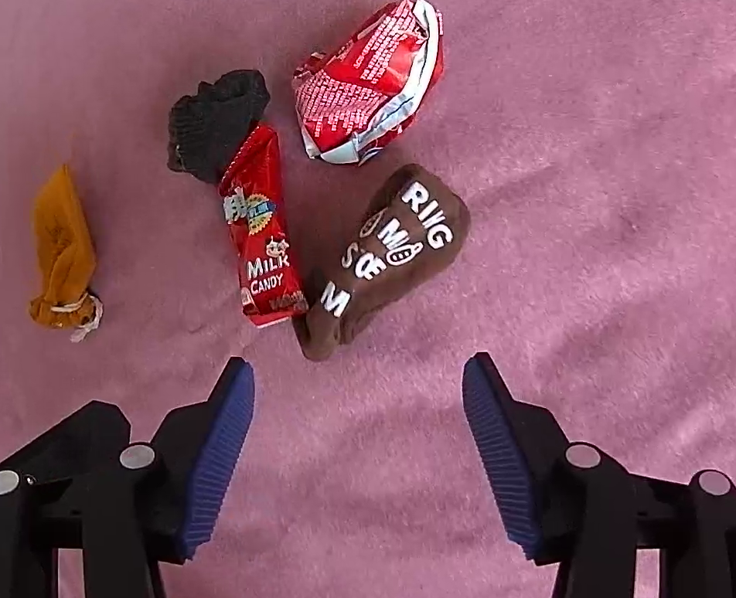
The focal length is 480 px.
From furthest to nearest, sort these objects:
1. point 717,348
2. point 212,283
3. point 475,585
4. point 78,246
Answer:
point 78,246 > point 212,283 > point 475,585 > point 717,348

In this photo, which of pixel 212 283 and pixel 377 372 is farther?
pixel 212 283

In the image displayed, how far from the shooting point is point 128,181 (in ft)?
1.049

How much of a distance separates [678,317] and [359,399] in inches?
5.90

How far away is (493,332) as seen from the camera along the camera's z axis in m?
0.199

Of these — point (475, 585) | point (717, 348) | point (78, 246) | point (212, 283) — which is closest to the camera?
point (717, 348)

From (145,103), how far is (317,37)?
16.1 centimetres

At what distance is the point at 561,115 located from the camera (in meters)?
0.184

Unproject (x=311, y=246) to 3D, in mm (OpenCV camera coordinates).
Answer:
(-29, -27, 240)

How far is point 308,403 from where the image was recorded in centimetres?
24.2

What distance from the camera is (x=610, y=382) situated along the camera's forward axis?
0.577ft

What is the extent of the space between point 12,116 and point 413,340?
59.9 centimetres

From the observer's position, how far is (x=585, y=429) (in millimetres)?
180

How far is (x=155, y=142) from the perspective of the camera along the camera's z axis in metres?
0.306

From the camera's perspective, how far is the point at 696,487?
0.069 m

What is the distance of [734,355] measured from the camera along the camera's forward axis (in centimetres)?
15.1

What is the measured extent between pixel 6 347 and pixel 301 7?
0.491m

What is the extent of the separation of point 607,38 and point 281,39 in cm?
18.8

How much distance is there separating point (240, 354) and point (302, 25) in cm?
19.9

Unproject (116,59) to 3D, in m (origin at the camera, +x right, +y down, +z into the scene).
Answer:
(-0.226, -0.209, 0.342)

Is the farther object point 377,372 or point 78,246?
point 78,246

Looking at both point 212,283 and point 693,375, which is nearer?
point 693,375

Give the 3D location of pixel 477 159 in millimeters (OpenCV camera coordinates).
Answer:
(49, -61, 202)
